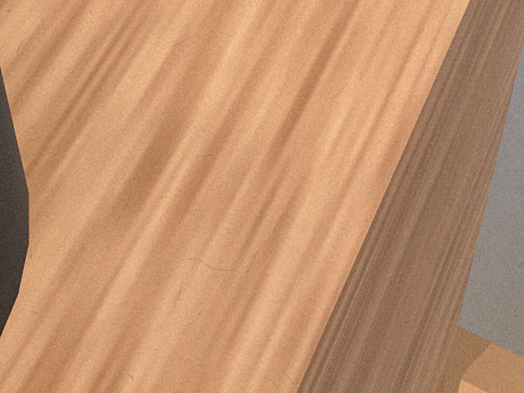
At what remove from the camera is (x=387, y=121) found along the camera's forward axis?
307 mm

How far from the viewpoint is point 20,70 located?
0.319 metres

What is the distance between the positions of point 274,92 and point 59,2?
6.7cm

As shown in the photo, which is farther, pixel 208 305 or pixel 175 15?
pixel 175 15

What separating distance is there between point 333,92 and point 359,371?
90 millimetres

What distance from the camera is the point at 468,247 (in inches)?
25.16

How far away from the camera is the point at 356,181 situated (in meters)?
0.296

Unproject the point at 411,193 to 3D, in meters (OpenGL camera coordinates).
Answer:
(0.042, 0.001, -0.343)

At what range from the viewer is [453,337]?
0.762 m

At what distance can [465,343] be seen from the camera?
3.017 ft

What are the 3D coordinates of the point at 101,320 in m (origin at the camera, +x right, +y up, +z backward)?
(-0.036, -0.028, -0.274)

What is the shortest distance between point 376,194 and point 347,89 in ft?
0.112

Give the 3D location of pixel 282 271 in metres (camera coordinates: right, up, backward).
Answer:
(0.005, -0.017, -0.281)

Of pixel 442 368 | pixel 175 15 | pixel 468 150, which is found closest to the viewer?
pixel 175 15

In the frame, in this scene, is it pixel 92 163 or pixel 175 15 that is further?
pixel 175 15

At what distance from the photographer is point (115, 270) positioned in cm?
28.1

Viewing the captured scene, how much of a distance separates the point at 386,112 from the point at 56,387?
0.108 metres

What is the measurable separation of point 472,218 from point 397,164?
0.998 ft

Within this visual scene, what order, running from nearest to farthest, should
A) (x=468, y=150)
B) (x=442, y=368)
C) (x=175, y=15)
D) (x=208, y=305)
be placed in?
(x=208, y=305), (x=175, y=15), (x=468, y=150), (x=442, y=368)

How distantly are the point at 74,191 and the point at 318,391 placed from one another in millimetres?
76

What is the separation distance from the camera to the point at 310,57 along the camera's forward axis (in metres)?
0.321

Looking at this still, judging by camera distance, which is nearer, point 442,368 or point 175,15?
point 175,15

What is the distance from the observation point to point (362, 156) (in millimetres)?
301
